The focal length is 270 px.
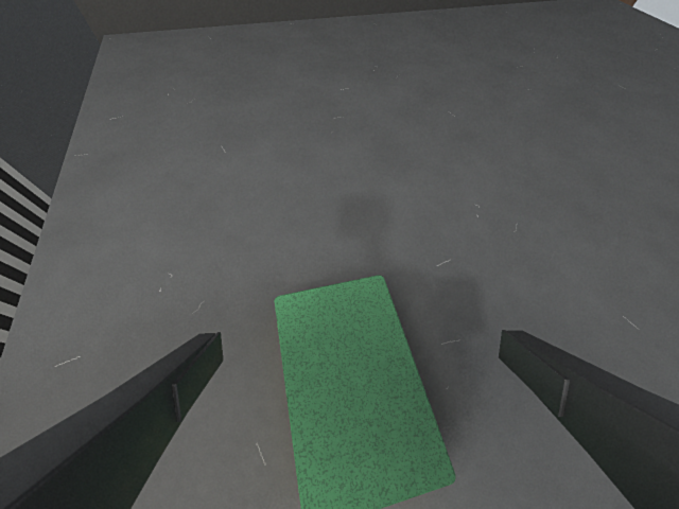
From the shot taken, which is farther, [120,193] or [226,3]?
[226,3]

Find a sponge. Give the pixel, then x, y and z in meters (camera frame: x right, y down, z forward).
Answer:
[357,400], at (0.009, 0.078, 0.146)

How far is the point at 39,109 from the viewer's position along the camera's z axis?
1804mm

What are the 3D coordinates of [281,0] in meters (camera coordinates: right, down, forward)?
(-0.094, -0.411, 0.442)

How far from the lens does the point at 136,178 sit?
26.3 cm

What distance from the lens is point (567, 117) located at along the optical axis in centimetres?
34.3

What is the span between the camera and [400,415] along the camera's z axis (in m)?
0.143

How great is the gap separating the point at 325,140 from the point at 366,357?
0.781ft

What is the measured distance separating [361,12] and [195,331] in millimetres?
585

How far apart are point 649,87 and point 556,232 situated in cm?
35.9

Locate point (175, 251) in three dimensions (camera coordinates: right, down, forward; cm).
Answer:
(-13.3, -0.2, 22.2)

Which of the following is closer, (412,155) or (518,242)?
(518,242)

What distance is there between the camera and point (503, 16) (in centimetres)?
51.0

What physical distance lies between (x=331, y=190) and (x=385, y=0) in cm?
45.3

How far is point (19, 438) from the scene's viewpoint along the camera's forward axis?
0.155 metres

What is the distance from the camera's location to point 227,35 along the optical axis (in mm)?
430

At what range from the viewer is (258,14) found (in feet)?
1.470
